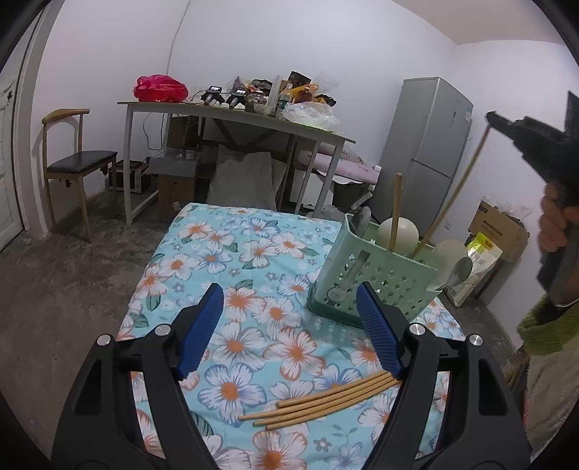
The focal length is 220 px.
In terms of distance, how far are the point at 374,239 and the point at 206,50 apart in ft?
8.10

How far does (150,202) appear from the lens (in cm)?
138.3

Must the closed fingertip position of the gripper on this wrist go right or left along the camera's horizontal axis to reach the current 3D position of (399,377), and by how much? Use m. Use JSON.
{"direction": "right", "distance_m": 0.038}

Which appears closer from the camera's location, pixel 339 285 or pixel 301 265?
pixel 339 285

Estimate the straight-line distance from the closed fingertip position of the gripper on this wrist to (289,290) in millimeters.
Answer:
207

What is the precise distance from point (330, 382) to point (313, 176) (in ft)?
6.02

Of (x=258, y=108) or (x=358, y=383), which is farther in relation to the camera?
(x=258, y=108)

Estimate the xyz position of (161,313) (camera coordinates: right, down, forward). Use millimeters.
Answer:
(-163, 106, 232)

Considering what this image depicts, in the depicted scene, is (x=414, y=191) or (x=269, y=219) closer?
(x=269, y=219)

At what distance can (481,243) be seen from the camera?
1.19 m

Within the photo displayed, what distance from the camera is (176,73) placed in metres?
1.67

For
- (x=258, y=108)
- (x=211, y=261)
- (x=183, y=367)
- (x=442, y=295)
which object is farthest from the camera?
(x=442, y=295)

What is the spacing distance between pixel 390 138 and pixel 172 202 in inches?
86.18

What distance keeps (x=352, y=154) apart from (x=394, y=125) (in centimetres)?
61.2

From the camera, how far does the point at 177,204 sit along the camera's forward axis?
48.21 inches

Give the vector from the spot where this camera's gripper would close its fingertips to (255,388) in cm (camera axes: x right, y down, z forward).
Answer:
(-3.6, 12.9, 5.6)

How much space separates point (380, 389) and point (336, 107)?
7.692 feet

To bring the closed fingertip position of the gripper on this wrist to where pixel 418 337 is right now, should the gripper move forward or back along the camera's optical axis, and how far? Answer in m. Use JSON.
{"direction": "back", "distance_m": 0.066}

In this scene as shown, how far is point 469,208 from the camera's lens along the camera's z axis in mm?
1688

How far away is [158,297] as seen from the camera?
0.25 metres

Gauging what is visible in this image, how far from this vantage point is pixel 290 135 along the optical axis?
1.83m

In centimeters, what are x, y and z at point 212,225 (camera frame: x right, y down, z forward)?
(-15.9, -0.9, 43.5)

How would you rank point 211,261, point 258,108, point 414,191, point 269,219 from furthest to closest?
point 414,191 > point 258,108 > point 269,219 > point 211,261

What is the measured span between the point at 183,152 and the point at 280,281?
4.117ft

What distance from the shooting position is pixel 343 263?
0.876 ft

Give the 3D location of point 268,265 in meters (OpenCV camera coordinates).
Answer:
(-0.037, 0.059, 0.362)

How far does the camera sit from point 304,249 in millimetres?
430
